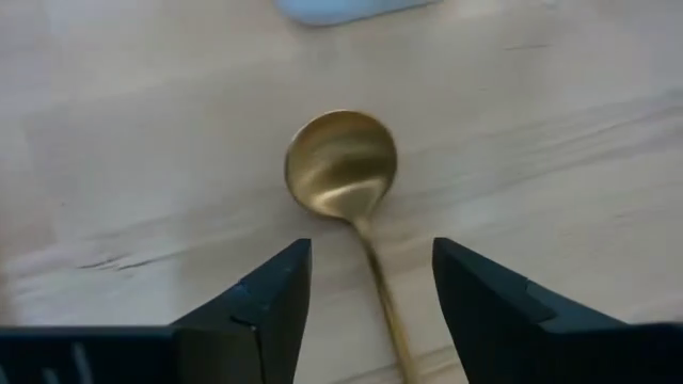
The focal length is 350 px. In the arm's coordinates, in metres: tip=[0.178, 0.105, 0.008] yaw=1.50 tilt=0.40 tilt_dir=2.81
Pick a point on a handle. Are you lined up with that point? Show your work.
Handle: at (386, 304)
Where the gripper would land: (365, 248)
Error right in the image ≈ 0.009 m
Error up in the image ≈ -0.021 m
Image right, in the arm's axes = (cos(yaw), sin(yaw)) = (cos(1.50), sin(1.50)) = (0.071, 0.997)
Image up, in the arm's axes = (-sin(yaw), cos(yaw)) = (-0.997, 0.071)
Move = error right × image right + error up × image up = 0.009 × (0.071, 0.997) + (-0.021) × (-0.997, 0.071) = (0.022, 0.007) m
New position = tip + move = (0.178, 0.105) + (0.022, 0.007) = (0.200, 0.112) m
Length of the move = √(0.022² + 0.007²) = 0.023 m
Lined up (within 0.02 m)? 0.023 ≥ 0.02, so no
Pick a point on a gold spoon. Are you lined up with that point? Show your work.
Gold spoon: at (344, 170)
Where the gripper would land: (365, 248)
Error right in the image ≈ -0.009 m
Error up in the image ≈ 0.027 m
Image right, in the arm's axes = (cos(yaw), sin(yaw)) = (cos(1.50), sin(1.50)) = (0.071, 0.997)
Image up, in the arm's axes = (-sin(yaw), cos(yaw)) = (-0.997, 0.071)
Move = error right × image right + error up × image up = -0.009 × (0.071, 0.997) + 0.027 × (-0.997, 0.071) = (-0.028, -0.007) m
New position = tip + move = (0.178, 0.105) + (-0.028, -0.007) = (0.150, 0.098) m
Length of the move = √((-0.028)² + (-0.007)²) = 0.029 m
Lined up (within 0.02 m)? 0.029 ≥ 0.02, so no
